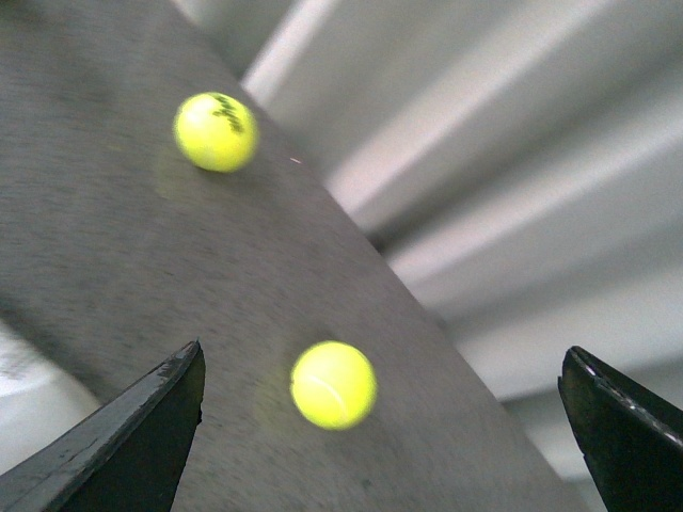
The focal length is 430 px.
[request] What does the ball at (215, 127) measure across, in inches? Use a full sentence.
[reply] The true width of the ball at (215, 127) is 2.9 in.
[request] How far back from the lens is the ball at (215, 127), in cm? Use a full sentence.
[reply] From where the picture was taken, the ball at (215, 127) is about 36.0 cm away.
